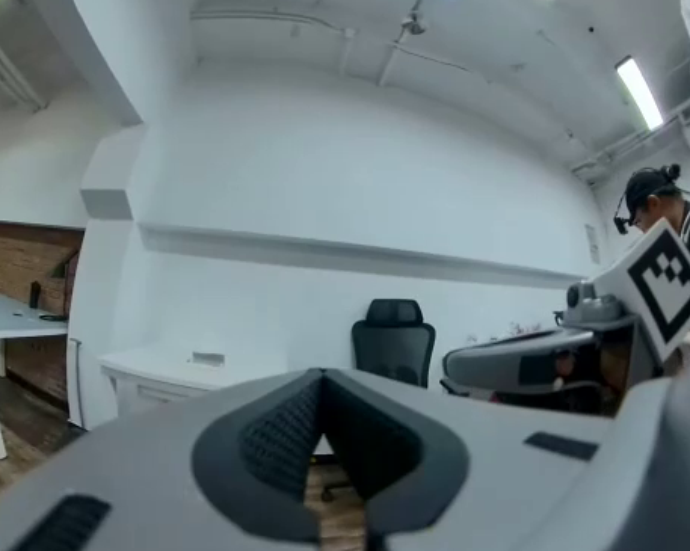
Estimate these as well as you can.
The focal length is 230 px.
<question>How far off is the surface at column 163, row 298 from the surface at column 446, row 58?
[A] 1.4 m [B] 2.8 m [C] 4.1 m [D] 2.0 m</question>
<answer>[B]</answer>
<question>the depth at the surface at column 470, row 166?
[A] 1.8 m [B] 3.2 m</question>
<answer>[A]</answer>
<question>If I'm looking through this camera, how far away is the surface at column 446, row 58?
[A] 2.1 m [B] 3.3 m [C] 5.2 m [D] 1.4 m</question>
<answer>[D]</answer>
<question>camera to the surface at column 325, row 52 distance pls
[A] 5.8 m [B] 1.4 m [C] 2.9 m</question>
<answer>[B]</answer>
<question>how far away is the surface at column 163, row 298 from the camera in this shot
[A] 9.5 m [B] 1.2 m [C] 2.4 m [D] 4.8 m</question>
<answer>[B]</answer>
<question>What is the Euclidean distance between the surface at column 325, row 52 and the surface at column 307, row 206?
[A] 2.6 m [B] 1.4 m</question>
<answer>[B]</answer>
<question>At what distance from the camera does the surface at column 159, row 113 appear?
[A] 3.7 m [B] 2.0 m [C] 1.1 m</question>
<answer>[C]</answer>
